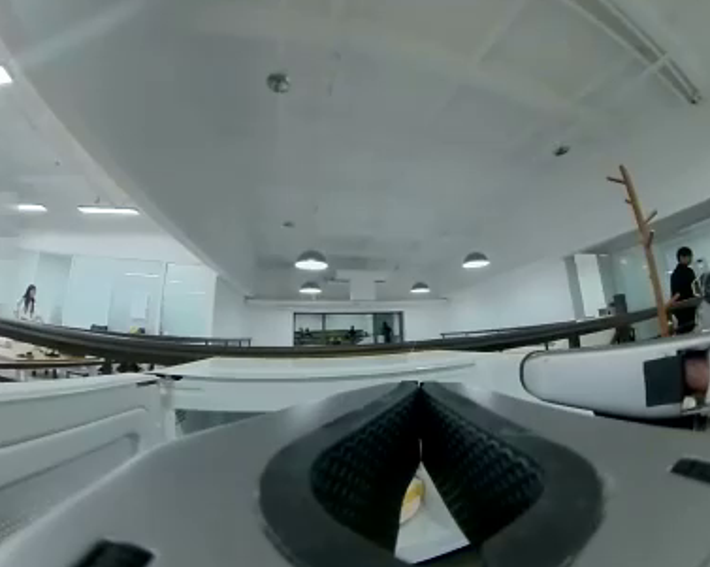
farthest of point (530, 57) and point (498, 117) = point (498, 117)
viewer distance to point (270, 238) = 5.58m
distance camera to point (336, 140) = 3.37m
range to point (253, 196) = 4.34m
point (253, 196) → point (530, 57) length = 4.18m
